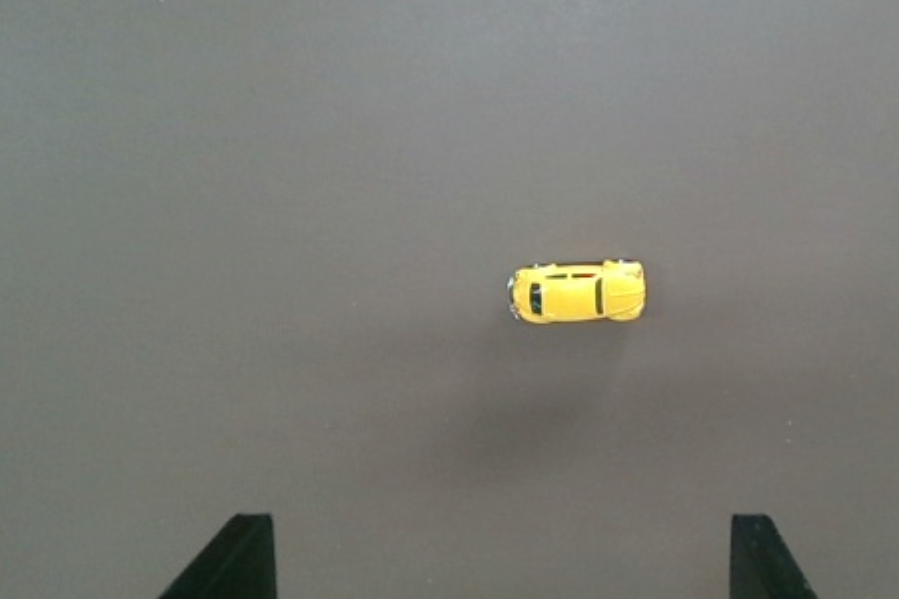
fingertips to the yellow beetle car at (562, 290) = 0.441 m
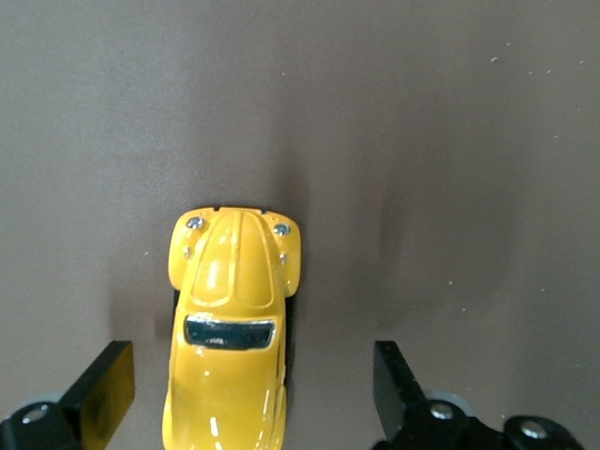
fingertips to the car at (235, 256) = 0.043 m
